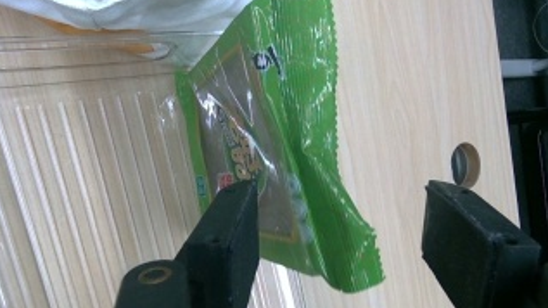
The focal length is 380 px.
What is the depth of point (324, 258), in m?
0.14
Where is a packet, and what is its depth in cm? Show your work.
Pixel: (256, 89)
Edges: (247, 5), (296, 268)
Size in the image = √((296 - 247)² + (268 - 5)²) = 268 px
Physical size ≈ 10.4 cm
Depth = focal length · physical size / size in the image = 380 · 10.4 / 268 = 14.7 cm
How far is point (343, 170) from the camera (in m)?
0.32
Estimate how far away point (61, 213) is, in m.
0.22
